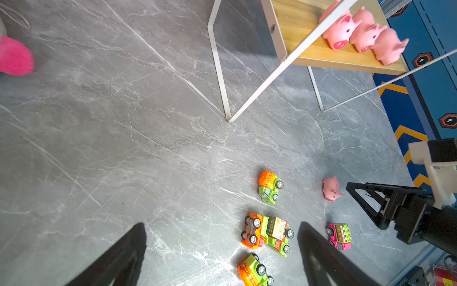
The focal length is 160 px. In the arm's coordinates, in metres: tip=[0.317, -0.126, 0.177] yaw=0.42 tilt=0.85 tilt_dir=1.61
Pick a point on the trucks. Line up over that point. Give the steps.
Trucks: pixel (270, 232)
Going straight down, the gripper lands at: (181, 209)
Offset right in the image ≈ 0.141 m
Offset up in the image ≈ -0.038 m
Image right, in the arm's axes = (cos(yaw), sin(yaw)) = (cos(0.42), sin(0.42)) = (0.913, 0.408)
Image up, in the arm's axes = (-sin(yaw), cos(yaw)) = (-0.408, 0.913)
Move = offset right × image right + offset up × image up = 0.141 × (0.913, 0.408) + (-0.038) × (-0.408, 0.913) = (0.144, 0.023) m
Goal = tip + move = (0.317, -0.126) + (0.144, 0.023) = (0.461, -0.103) m
Length of the move = √(0.144² + 0.023²) = 0.146 m
Already lined up (within 0.02 m)? 0.146 ≥ 0.02, so no
